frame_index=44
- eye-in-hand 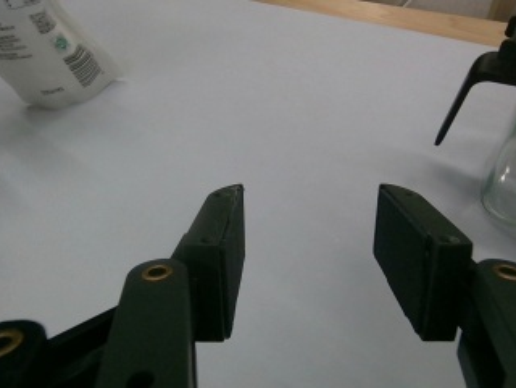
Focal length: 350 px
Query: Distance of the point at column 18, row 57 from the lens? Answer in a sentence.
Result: I'd estimate 0.295 meters.
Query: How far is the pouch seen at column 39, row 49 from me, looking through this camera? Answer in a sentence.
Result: That's 0.290 meters.
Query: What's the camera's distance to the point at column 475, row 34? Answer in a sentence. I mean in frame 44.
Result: I'd say 0.324 meters.
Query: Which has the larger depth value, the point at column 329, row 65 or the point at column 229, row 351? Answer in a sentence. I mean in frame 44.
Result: It's the point at column 329, row 65.
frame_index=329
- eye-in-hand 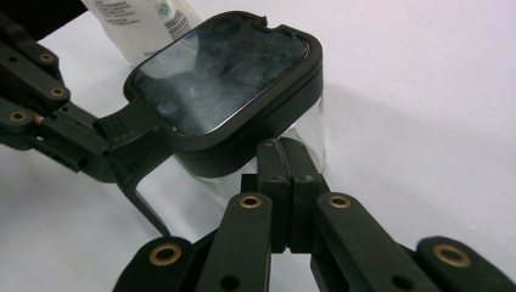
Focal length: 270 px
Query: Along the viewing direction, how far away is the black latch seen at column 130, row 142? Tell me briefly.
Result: About 0.114 meters.
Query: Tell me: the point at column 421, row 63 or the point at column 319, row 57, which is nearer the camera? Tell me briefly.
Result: The point at column 319, row 57.
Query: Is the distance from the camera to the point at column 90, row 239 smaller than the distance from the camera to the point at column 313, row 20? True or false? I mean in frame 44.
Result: True
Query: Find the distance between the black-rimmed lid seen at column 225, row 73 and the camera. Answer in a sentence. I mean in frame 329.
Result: It's 0.106 meters away.
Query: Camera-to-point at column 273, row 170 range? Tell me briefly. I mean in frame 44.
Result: Somewhere near 0.241 meters.
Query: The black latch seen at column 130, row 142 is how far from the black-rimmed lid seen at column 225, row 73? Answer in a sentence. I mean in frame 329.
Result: I'd say 0.051 meters.
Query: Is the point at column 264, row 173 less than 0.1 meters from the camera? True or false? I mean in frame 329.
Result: True
